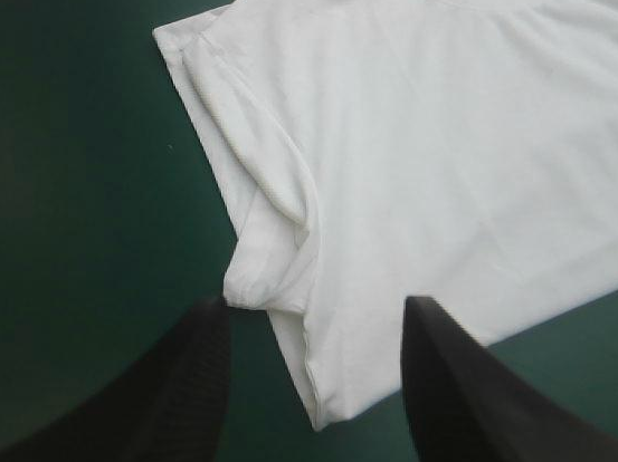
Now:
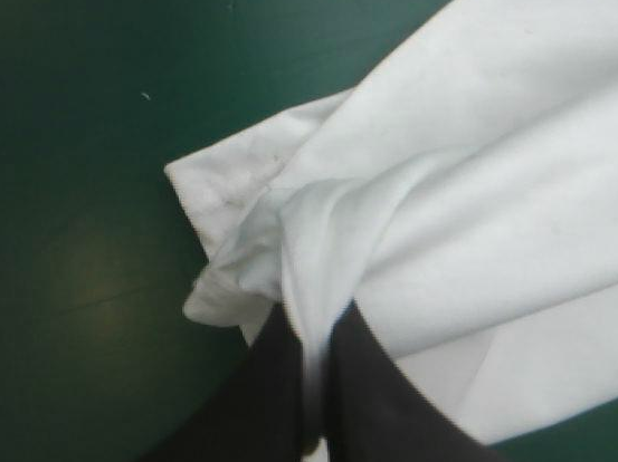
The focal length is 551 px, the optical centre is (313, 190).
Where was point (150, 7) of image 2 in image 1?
[169, 110]
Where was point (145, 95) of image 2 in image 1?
[166, 148]
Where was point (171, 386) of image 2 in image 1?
[181, 293]
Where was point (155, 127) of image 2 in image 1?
[171, 162]
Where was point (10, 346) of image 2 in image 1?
[94, 280]
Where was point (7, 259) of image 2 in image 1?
[94, 234]
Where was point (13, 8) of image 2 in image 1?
[104, 116]
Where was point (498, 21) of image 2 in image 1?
[329, 96]
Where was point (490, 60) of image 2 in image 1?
[326, 112]
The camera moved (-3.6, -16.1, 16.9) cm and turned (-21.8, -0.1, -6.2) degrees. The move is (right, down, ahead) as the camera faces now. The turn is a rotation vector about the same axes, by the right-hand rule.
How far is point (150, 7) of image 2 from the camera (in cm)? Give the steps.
Match in image 1: (169, 110)
Lens distortion: small
With the camera's turn undone = (169, 110) rotated by (21.8, 0.1, 6.2) degrees = (172, -147)
Shift in y = -147 - 7 = -154 px
Pixels from centre = -147 - 190 = -337 px
Depth = (focal length * move down - pixels from centre * move ahead) / shift = (551 * (-16.1) - (-337) * 16.9) / (-154) = (-8871.1 - (-5695.3)) / (-154) = -3175.8 / (-154) = 20.6 cm
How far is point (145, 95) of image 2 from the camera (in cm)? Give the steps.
Match in image 1: (166, 148)
Lens distortion: small
With the camera's turn undone = (166, 148) rotated by (21.8, 0.1, 6.2) degrees = (168, -99)
Shift in y = -99 - 95 = -194 px
Pixels from centre = -99 - 190 = -289 px
Depth = (focal length * move down - pixels from centre * move ahead) / shift = (551 * (-16.1) - (-289) * 16.9) / (-194) = (-8871.1 - (-4884.1)) / (-194) = -3987 / (-194) = 20.6 cm
